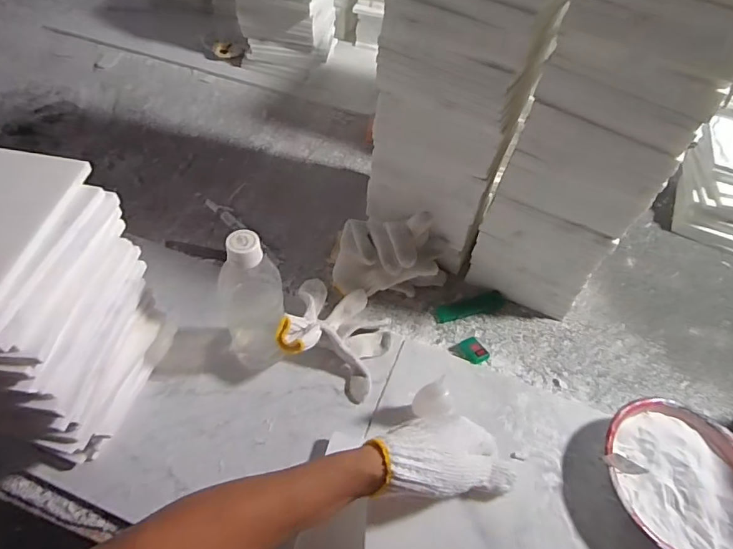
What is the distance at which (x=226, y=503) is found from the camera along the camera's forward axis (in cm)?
35.7

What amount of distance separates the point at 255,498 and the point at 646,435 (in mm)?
425

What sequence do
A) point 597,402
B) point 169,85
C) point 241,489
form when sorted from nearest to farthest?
point 241,489, point 597,402, point 169,85

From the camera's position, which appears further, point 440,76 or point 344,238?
point 344,238

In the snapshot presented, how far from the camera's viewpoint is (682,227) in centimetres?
77.9

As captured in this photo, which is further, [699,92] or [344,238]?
[344,238]

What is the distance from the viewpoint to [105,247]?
1.392ft

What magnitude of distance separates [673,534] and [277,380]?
44.7 cm

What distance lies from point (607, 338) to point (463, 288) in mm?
212

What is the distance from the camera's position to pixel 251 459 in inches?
20.64

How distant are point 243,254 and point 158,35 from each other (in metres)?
1.01

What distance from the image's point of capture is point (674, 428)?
0.53 metres

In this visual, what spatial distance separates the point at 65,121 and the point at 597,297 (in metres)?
0.98

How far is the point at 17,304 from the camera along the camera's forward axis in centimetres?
34.5

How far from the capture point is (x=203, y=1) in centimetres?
112.9

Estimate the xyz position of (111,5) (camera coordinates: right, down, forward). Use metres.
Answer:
(-0.625, -0.664, 1.165)

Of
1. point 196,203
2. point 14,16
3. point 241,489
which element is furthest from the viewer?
point 14,16

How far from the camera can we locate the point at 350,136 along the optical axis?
90.3cm

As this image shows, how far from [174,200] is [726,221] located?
90.0cm

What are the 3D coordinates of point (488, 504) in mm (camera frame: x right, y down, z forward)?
(109, 204, 419)

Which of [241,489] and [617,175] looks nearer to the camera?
[241,489]

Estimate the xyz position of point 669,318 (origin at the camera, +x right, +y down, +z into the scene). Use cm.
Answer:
(44.5, 6.5, 67.0)

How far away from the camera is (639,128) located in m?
0.43
